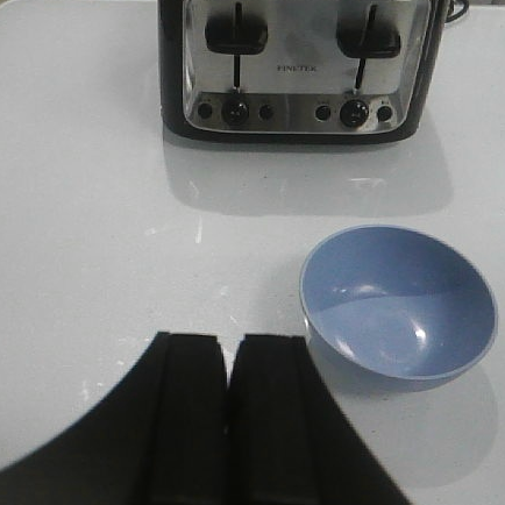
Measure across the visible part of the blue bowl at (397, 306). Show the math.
Physical span ≈ 13.3 cm
Edges: (302, 272), (491, 340)
Span in the image = √((491 - 302)² + (340 - 272)²) = 201 px
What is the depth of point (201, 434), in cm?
8.4
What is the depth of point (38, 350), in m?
0.43
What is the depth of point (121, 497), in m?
0.07
